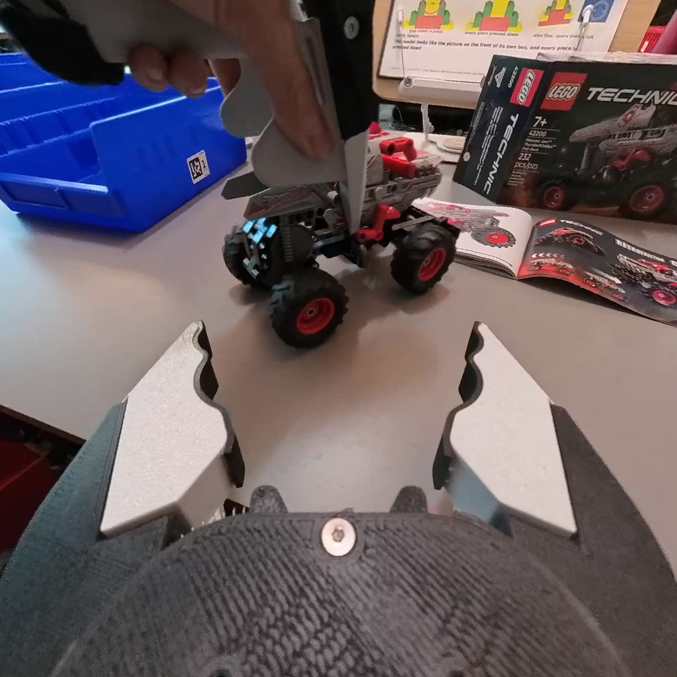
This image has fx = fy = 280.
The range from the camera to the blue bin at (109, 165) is 26.6 cm.
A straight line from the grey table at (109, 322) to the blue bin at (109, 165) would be 15.5 cm long.
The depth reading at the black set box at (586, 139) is 31.9 cm.
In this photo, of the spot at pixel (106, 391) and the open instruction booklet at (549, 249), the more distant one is the open instruction booklet at (549, 249).
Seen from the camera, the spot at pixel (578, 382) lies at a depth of 19.9 cm.
